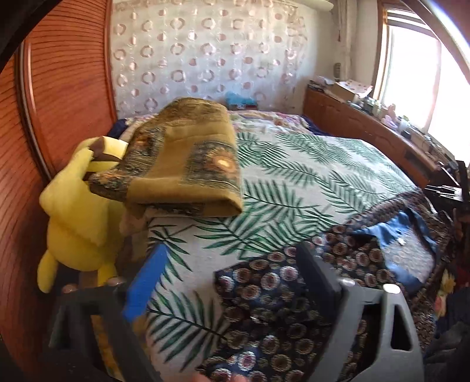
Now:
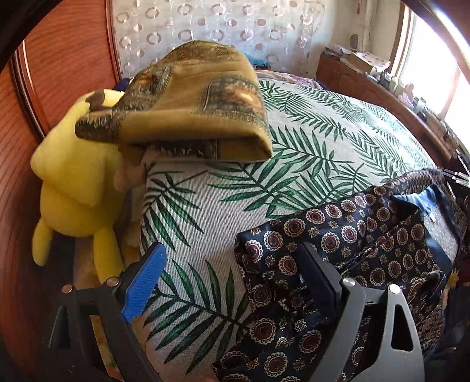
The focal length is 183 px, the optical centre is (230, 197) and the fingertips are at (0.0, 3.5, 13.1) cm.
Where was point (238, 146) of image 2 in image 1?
[216, 206]
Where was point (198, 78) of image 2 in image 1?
[185, 142]
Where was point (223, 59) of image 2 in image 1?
[206, 119]
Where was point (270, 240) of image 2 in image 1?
[240, 274]
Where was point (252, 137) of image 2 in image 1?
[226, 200]
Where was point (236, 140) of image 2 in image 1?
[214, 203]
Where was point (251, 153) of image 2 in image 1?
[226, 211]
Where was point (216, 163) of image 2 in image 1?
[201, 218]
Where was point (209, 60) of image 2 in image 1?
[195, 119]
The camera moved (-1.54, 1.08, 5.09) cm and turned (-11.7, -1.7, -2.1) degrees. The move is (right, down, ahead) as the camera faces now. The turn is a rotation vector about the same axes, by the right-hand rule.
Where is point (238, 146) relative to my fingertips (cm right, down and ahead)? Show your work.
Match in image 1: (216, 206)
Lens distortion: too large to triangulate
Depth by eye ≈ 14.5 cm
Right of the camera = (x - centre x) * depth / focal length = (238 - 230) * 14.5 / 183 = 0.6 cm
Down from the camera = (y - centre y) * depth / focal length = (146 - 197) * 14.5 / 183 = -4.0 cm
From the fingertips = (right, down, depth) - fingertips = (0.6, -4.0, 14.5) - (0.0, 3.5, 13.1) = (0.6, -7.5, 1.4) cm
Would closing now pinch that exact spot? no
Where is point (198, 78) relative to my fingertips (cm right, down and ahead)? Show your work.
Match in image 1: (185, 142)
Lens distortion: too large to triangulate
Depth by eye ≈ 18.1 cm
Right of the camera ≈ -3.8 cm
Down from the camera ≈ -14.2 cm
From the fingertips = (right, down, depth) - fingertips = (-3.8, -14.2, 18.1) - (0.0, 3.5, 13.1) = (-3.8, -17.7, 5.0) cm
Would closing now pinch that exact spot? no
